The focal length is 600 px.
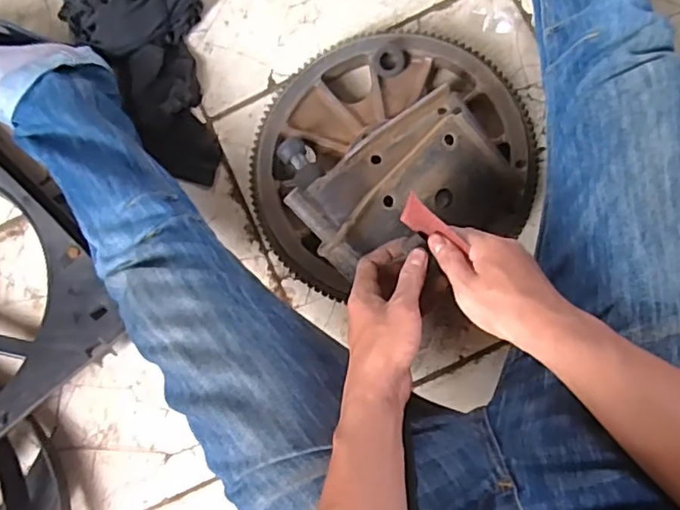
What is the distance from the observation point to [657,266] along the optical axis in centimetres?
41.7

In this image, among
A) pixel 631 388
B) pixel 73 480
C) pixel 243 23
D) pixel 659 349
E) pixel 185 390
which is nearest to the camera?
pixel 631 388

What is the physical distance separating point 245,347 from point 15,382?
349 millimetres

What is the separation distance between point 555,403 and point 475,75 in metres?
0.40

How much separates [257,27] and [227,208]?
0.24 metres

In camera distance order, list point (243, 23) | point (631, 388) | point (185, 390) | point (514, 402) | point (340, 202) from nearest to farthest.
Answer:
1. point (631, 388)
2. point (514, 402)
3. point (185, 390)
4. point (340, 202)
5. point (243, 23)

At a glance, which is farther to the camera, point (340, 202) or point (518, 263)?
point (340, 202)

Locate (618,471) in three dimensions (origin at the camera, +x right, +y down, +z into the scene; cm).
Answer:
(18.5, 14.3, 37.1)

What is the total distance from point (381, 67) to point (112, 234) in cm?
34.6

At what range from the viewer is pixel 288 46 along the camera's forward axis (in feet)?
2.59

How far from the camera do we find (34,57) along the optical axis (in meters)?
0.74

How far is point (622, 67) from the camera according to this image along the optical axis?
0.50m

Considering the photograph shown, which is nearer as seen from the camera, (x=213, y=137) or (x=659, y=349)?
(x=659, y=349)

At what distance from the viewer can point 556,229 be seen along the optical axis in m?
0.50

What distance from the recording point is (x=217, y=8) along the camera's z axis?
810mm

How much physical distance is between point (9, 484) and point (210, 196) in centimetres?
39.8

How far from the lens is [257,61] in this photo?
784 millimetres

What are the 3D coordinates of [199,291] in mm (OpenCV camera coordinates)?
(-120, 32, 527)

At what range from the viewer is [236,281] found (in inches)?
21.42

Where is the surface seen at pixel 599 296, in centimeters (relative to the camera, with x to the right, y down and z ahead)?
(19.9, 3.2, 44.2)

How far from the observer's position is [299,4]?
79.0 cm

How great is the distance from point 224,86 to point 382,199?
0.973 ft

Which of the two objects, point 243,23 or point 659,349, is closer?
point 659,349
